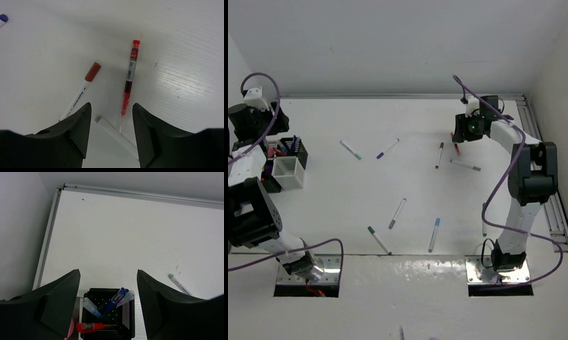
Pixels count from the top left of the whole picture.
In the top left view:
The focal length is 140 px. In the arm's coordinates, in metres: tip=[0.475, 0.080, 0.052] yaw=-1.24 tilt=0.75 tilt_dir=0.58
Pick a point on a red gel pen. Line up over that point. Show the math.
Red gel pen: pixel (128, 75)
Where the gripper would land: (122, 94)
Gap right in the picture ~ 0.011 m
Gap up in the picture ~ 0.030 m
Picture right, in the arm's axes = (cos(yaw), sin(yaw)) = (cos(-1.24), sin(-1.24)) = (0.325, -0.946)
Picture up, in the arm's axes = (-sin(yaw), cos(yaw)) = (0.946, 0.325)
Move = gap right * picture right + gap up * picture up = 0.011 * (0.325, -0.946) + 0.030 * (0.946, 0.325) = (0.032, -0.001) m
Target = tip + move = (0.475, 0.080) + (0.032, -0.001) = (0.507, 0.079) m
Length of the move = sqrt(0.032**2 + (-0.001)**2) = 0.032 m
Lined up to begin with (within 0.02 m)? 0.032 >= 0.02, so no
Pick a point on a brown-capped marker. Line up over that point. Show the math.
Brown-capped marker: pixel (78, 96)
Where the gripper would land: (122, 94)
Gap right in the picture ~ -0.072 m
Gap up in the picture ~ -0.005 m
Picture right, in the arm's axes = (cos(yaw), sin(yaw)) = (cos(-1.24), sin(-1.24)) = (0.325, -0.946)
Picture up, in the arm's axes = (-sin(yaw), cos(yaw)) = (0.946, 0.325)
Move = gap right * picture right + gap up * picture up = -0.072 * (0.325, -0.946) + (-0.005) * (0.946, 0.325) = (-0.028, 0.066) m
Target = tip + move = (0.475, 0.080) + (-0.028, 0.066) = (0.447, 0.146) m
Length of the move = sqrt((-0.028)**2 + 0.066**2) = 0.072 m
Lined up to begin with (within 0.02 m)? 0.072 >= 0.02, so no
